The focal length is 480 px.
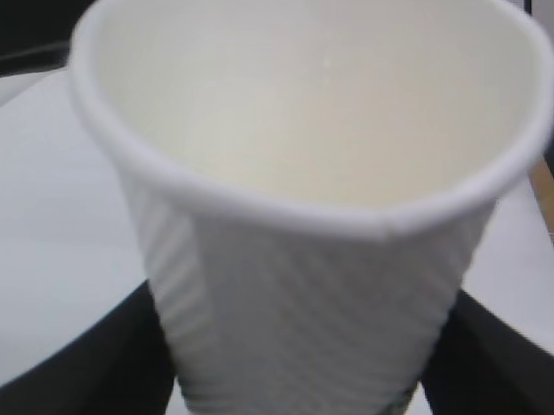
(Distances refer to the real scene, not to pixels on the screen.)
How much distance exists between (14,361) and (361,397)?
0.274 metres

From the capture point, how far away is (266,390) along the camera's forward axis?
82 mm

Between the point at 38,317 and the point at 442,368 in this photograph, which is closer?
the point at 442,368

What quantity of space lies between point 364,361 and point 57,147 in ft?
1.591

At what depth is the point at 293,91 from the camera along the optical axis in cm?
11.6

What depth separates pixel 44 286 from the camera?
0.342 m

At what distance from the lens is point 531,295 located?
309 millimetres

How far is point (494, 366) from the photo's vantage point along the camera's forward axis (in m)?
0.079

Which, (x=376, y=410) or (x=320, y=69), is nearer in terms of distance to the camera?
(x=376, y=410)

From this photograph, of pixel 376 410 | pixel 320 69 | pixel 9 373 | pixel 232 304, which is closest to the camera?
pixel 232 304

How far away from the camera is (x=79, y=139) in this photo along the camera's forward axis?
19.89 inches

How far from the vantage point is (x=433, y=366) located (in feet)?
0.351

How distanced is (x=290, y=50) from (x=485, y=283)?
26.0 cm

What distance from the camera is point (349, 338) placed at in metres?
0.071

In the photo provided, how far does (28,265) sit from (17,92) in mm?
357

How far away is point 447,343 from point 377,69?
60mm

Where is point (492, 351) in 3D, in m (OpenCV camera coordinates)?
(0.036, 0.024, 0.083)

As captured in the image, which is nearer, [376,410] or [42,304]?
[376,410]

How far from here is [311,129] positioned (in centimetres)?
12.2

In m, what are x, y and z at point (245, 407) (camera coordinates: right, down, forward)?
(-0.005, 0.035, 0.088)

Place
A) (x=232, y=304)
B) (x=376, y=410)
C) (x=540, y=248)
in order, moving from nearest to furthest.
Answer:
(x=232, y=304) → (x=376, y=410) → (x=540, y=248)

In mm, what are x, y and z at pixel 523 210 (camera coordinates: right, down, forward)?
(190, 2, 371)

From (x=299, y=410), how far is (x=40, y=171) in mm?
442
